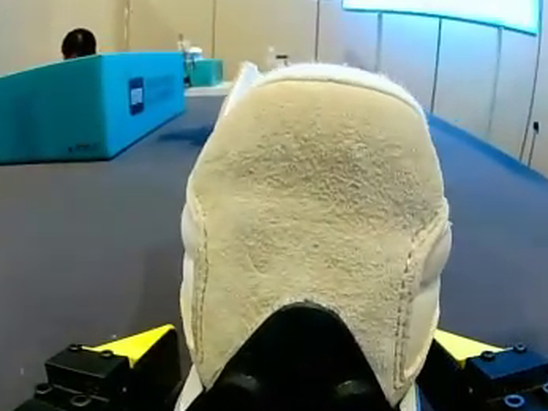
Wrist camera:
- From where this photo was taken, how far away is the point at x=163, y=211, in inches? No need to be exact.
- The camera is 11 in from the point at x=163, y=211.
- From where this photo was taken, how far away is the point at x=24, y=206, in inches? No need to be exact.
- The camera is 11 in from the point at x=24, y=206.
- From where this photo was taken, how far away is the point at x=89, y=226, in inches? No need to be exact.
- The camera is 10 in from the point at x=89, y=226.
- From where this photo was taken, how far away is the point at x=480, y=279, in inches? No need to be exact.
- The camera is 7 in from the point at x=480, y=279.
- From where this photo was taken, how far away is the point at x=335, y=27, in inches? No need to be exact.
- The camera is 77 in from the point at x=335, y=27.
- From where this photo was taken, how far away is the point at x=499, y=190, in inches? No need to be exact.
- The camera is 13 in from the point at x=499, y=190.
